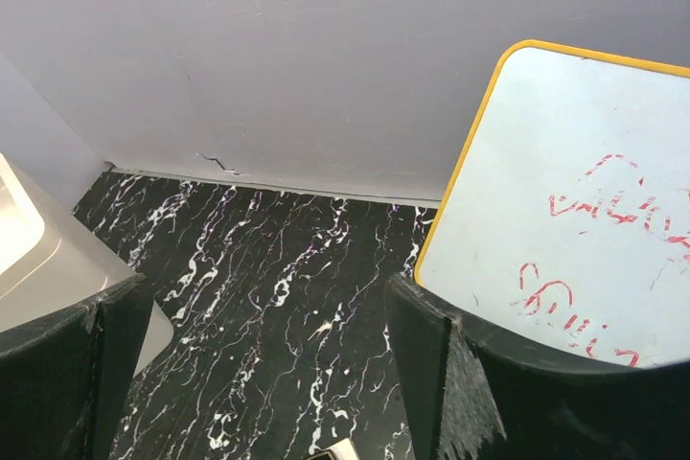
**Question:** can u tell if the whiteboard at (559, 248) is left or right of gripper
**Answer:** Right.

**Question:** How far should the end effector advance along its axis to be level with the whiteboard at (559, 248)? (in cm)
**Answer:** Approx. 13.9 cm.

